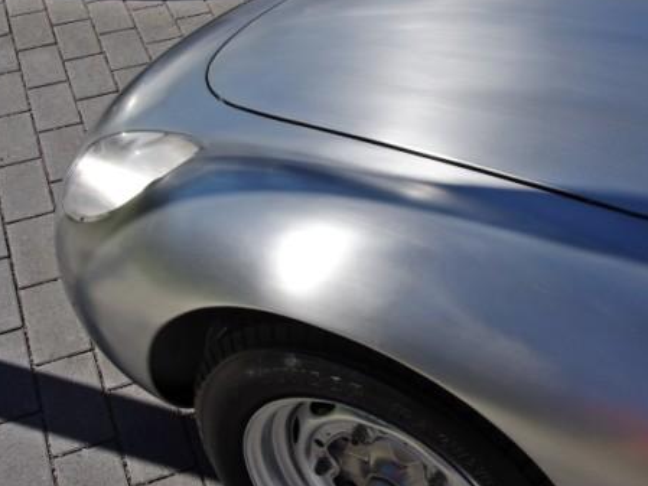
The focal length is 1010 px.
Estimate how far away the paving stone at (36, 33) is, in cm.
398.6
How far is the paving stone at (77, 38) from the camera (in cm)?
391.0
